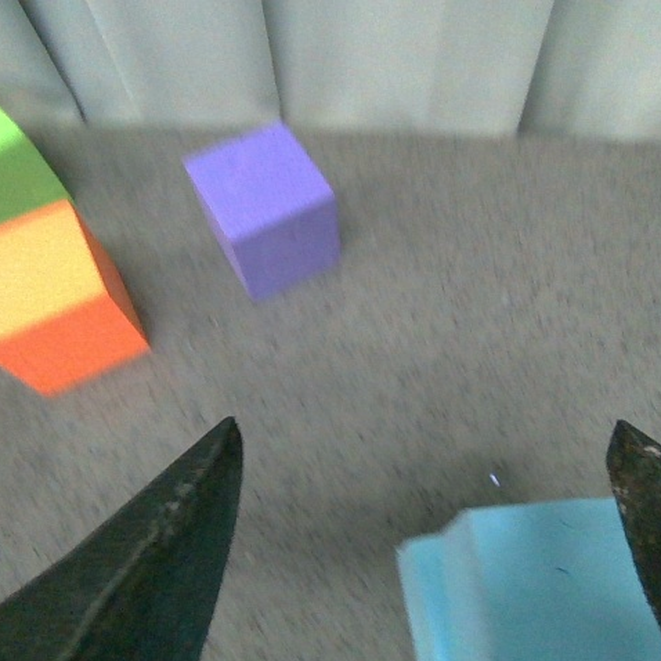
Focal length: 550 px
how far is the purple cube @ (267, 199) away from the gripper tips
Tell me briefly.
Answer:
The purple cube @ (267, 199) is 23.1cm away.
